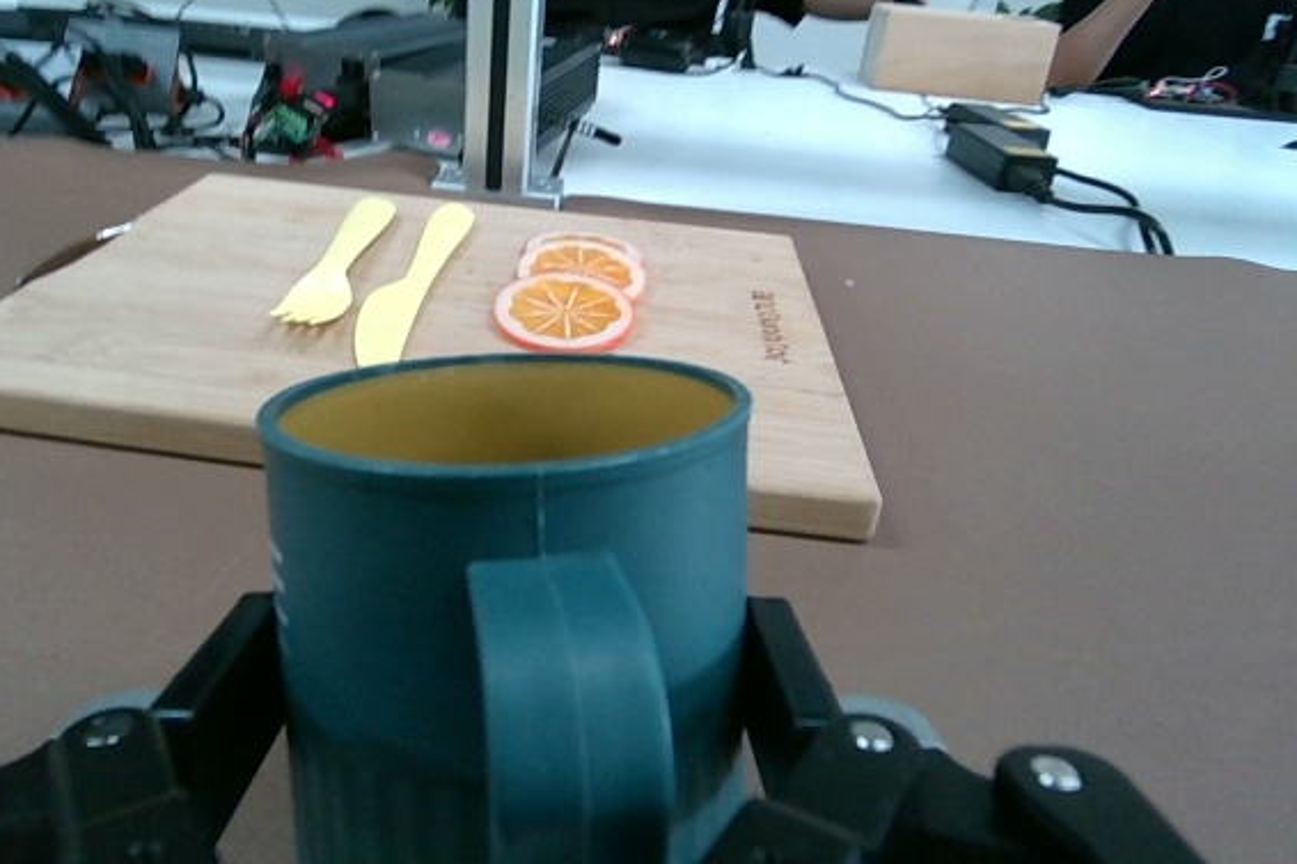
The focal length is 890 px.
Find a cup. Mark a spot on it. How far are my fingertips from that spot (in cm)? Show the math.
Where the fingertips would meet: pixel (515, 659), depth ≈ 16.4 cm
Cup: pixel (509, 532), depth ≈ 10.7 cm
Ahead = object depth − fingertip depth = 10.7 − 16.4 = -5.7 cm
Right of the fingertips ≈ 0.3 cm
Down from the fingertips ≈ -3.7 cm
Straight-line distance = √(ahead² + right² + down²) = √((-5.7)² + 0.3² + (-3.7)²) = 6.8 cm
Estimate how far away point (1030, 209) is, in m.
0.661
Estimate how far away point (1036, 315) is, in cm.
45.2
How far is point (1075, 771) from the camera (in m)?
0.099
